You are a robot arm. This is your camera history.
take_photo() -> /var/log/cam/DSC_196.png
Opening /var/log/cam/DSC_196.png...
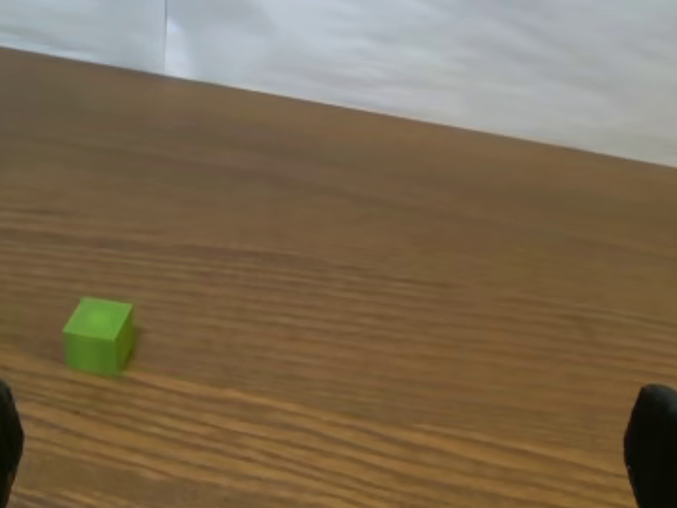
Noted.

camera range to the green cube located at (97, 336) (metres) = 0.302
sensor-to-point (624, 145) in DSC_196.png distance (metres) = 0.634
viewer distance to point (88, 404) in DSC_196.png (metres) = 0.294
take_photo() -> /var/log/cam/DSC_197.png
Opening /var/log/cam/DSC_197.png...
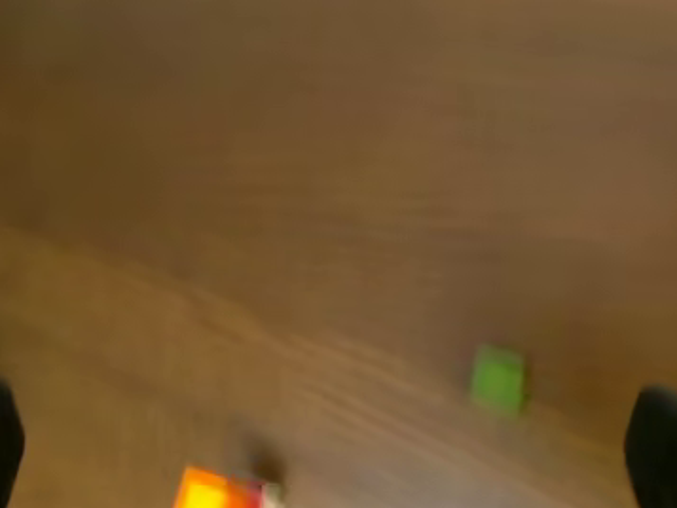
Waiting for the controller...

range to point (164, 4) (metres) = 0.640
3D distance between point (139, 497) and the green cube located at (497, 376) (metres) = 0.256
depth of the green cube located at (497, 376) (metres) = 0.376
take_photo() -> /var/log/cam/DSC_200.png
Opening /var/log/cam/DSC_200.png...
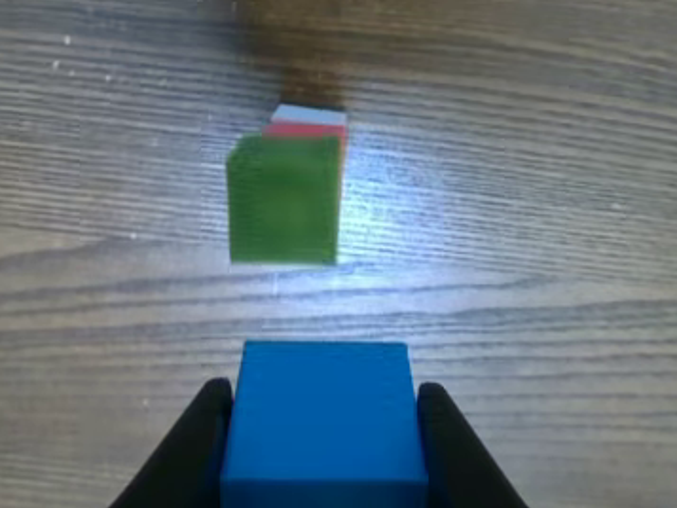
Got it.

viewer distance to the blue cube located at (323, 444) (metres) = 0.081
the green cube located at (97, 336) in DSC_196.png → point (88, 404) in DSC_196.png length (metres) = 0.032
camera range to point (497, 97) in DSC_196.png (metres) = 0.617
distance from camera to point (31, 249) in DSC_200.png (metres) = 0.261
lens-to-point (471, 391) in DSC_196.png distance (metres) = 0.343
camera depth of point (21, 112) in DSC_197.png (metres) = 0.635
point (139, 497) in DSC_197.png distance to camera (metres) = 0.430
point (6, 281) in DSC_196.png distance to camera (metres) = 0.353
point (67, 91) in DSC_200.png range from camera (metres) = 0.236
